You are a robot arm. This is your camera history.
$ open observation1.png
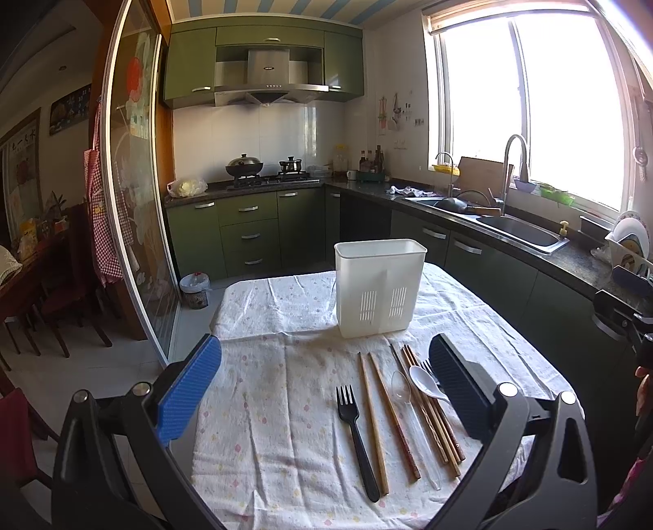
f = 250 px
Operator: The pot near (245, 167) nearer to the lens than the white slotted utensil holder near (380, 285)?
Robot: nope
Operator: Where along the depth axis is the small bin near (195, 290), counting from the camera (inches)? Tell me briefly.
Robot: Somewhere near 65.4 inches.
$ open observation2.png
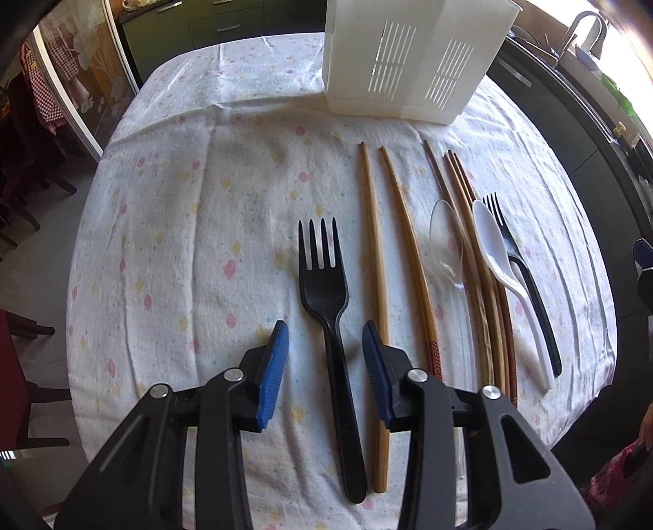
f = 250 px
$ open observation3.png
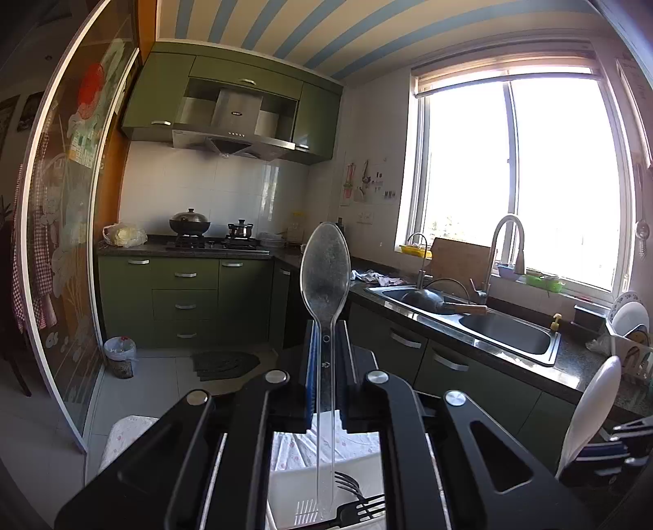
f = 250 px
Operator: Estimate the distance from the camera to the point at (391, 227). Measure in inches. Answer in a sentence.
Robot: I'd say 63.3 inches.
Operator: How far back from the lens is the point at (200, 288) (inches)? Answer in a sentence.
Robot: That's 60.6 inches.
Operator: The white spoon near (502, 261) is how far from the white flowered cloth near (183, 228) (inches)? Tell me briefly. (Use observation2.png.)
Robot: Estimated: 8.6 inches.
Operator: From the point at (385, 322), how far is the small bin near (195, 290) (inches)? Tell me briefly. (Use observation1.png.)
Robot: Around 63.9 inches.
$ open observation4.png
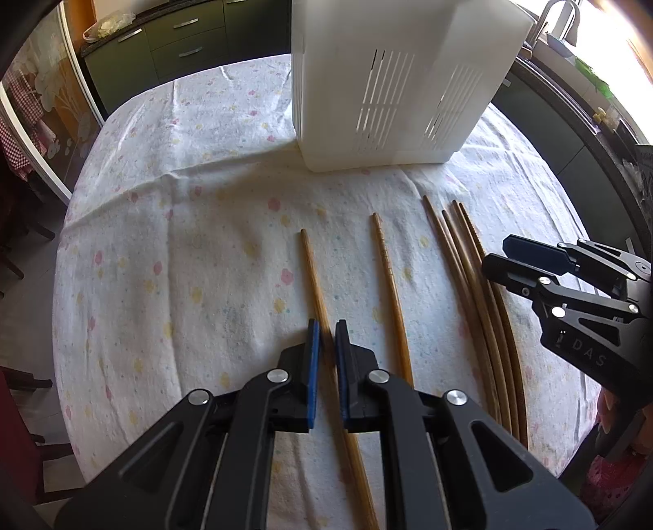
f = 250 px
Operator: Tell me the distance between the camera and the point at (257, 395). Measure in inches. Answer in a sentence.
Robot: Its depth is about 2.7 inches.
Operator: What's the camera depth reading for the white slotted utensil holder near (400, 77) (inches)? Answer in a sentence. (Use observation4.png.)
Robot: It's about 4.0 inches away.
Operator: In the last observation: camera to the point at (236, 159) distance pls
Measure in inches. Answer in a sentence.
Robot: The point at (236, 159) sits about 6.7 inches away.
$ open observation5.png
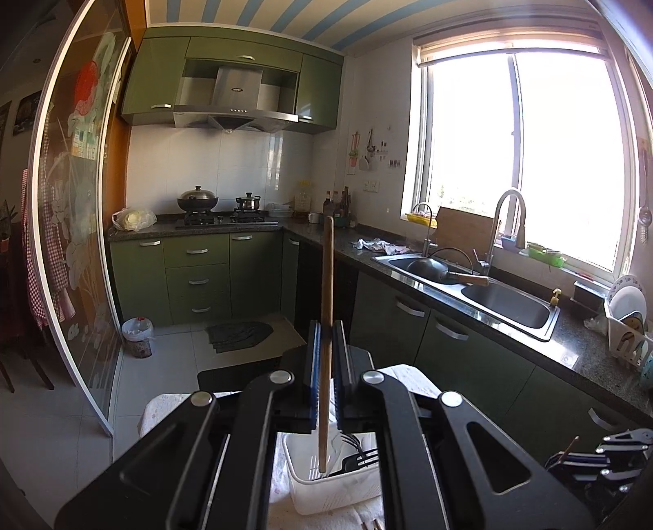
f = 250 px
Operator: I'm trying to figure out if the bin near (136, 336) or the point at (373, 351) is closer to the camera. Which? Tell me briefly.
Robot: The point at (373, 351), it seems.
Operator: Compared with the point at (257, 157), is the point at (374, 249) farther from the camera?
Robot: nope
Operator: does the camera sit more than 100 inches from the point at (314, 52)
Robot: nope
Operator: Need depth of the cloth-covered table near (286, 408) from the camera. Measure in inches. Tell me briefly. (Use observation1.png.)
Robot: Maybe 11.7 inches.
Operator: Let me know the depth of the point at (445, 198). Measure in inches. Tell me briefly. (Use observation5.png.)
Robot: Approximately 54.4 inches.
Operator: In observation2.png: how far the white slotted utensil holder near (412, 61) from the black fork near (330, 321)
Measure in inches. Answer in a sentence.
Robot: It's about 7.7 inches.
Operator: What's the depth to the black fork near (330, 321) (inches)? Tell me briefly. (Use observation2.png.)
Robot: 5.1 inches or so.
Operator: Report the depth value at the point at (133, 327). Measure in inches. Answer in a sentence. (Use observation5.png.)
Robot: I'd estimate 51.4 inches.
